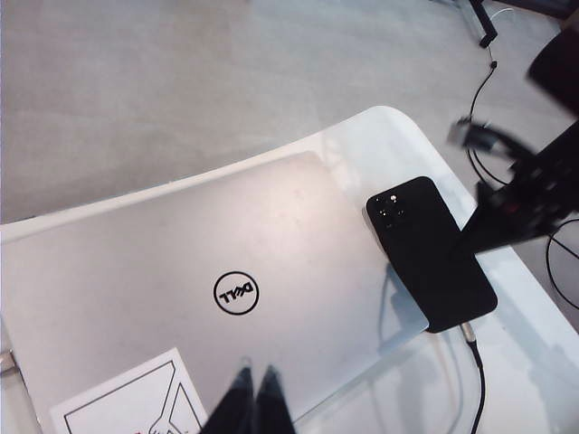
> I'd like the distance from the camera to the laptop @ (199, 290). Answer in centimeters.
It's about 35.0 cm away.
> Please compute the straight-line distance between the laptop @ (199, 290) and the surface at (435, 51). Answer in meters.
Just about 2.040 m.
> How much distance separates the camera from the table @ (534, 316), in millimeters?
Roughly 483 mm.
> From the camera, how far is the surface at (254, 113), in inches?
The camera is 56.4 in from the surface at (254, 113).
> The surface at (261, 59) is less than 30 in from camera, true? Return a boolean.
False
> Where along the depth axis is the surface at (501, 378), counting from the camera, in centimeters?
Close to 42.9 cm.
